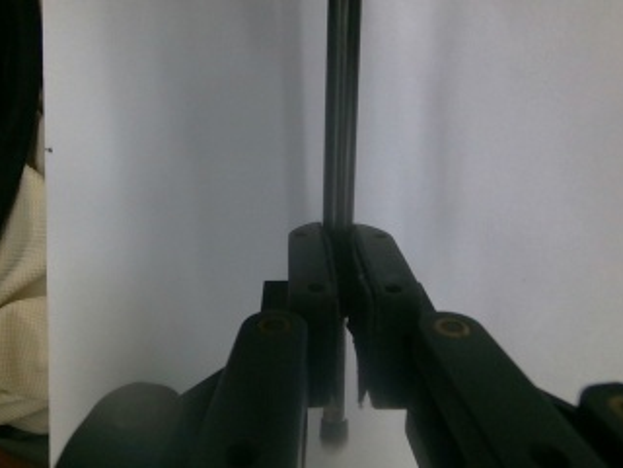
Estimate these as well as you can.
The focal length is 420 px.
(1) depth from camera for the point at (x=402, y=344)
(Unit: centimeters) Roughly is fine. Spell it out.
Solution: Eight centimetres.
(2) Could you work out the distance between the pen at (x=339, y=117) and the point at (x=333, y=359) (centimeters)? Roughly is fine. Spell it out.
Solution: Five centimetres.
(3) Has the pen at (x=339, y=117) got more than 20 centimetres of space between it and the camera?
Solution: No.
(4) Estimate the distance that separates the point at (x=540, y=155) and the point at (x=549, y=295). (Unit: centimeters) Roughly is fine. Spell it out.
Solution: Five centimetres.
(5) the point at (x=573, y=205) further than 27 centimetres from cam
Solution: No.
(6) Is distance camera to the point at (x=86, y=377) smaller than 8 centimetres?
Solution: No.
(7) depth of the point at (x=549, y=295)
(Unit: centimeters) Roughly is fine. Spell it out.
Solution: Fifteen centimetres.
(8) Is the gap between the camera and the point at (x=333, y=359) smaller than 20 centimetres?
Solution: Yes.
